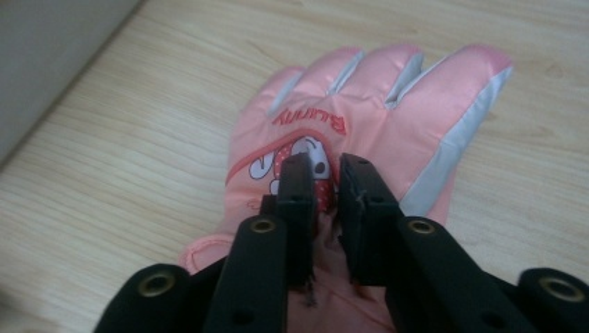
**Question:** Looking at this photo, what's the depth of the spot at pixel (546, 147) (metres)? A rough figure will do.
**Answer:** Somewhere near 0.20 metres.

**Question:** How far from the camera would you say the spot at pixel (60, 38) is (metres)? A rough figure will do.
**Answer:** It's roughly 0.20 metres from the lens.

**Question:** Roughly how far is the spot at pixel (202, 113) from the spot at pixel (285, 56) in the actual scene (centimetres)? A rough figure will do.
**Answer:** My estimate is 8 centimetres.

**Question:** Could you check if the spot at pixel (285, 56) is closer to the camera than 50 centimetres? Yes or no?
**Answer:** Yes

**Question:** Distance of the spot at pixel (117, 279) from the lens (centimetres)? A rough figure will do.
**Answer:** It's about 16 centimetres away.

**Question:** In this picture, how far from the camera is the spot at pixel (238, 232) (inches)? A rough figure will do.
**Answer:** It's roughly 3 inches from the lens.

